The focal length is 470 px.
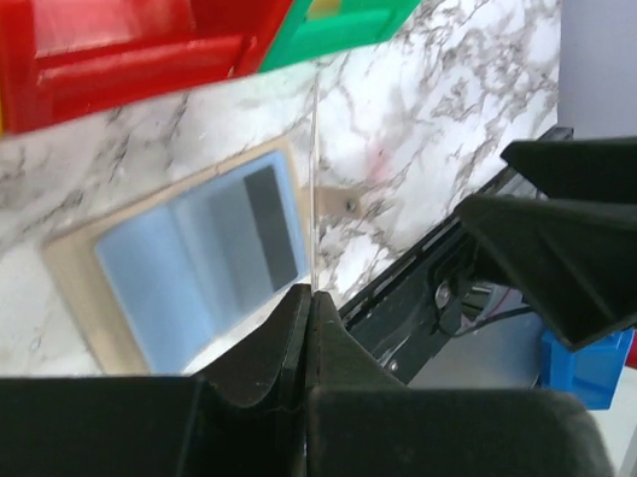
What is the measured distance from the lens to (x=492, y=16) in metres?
0.48

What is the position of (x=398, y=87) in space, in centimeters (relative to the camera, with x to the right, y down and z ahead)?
(6.7, -12.6, 39.2)

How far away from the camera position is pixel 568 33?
2.109 feet

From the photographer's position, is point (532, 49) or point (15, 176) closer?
point (15, 176)

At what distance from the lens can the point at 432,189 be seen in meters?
0.47

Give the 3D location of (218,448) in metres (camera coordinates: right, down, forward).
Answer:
(-0.010, 0.021, 0.047)

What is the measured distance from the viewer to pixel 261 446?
2.09 inches

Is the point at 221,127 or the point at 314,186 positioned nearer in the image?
the point at 221,127

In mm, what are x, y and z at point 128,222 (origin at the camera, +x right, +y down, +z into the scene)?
(-98, -8, 246)

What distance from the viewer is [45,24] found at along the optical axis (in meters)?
0.20

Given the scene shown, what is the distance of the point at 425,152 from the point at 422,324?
183 millimetres

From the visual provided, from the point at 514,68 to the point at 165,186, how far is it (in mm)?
454

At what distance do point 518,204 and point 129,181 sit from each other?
0.19 metres

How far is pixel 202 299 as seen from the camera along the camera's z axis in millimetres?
287

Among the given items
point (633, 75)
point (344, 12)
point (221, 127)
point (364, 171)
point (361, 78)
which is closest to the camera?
point (221, 127)

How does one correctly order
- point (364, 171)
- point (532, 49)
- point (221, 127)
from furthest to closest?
point (532, 49)
point (364, 171)
point (221, 127)

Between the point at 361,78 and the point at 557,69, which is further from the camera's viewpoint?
the point at 557,69

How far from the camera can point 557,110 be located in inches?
27.96

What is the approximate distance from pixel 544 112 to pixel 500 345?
1.107 ft

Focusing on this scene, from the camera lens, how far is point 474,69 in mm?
479

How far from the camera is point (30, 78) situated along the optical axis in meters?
0.16

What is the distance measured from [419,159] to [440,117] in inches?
1.96

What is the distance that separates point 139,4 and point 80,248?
0.397 feet
